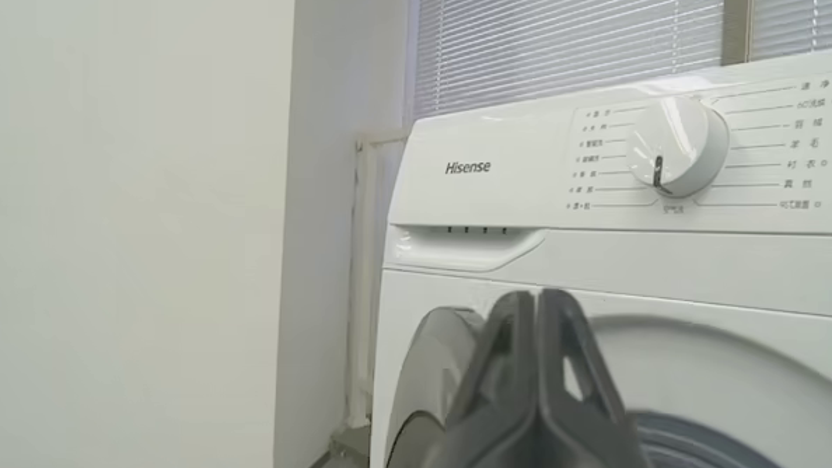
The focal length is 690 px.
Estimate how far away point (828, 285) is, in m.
0.289
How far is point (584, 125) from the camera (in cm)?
38.5
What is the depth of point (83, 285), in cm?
136.8
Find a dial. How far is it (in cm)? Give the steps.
Pixel: (678, 135)
Opposite edges: (634, 124), (719, 167)
Apparent size = sqrt((719 - 634)^2 + (167 - 124)^2) = 95 px
Physical size ≈ 4.9 cm
Depth = focal length * physical size / apparent size = 690 * 4.9 / 95 = 35.6 cm
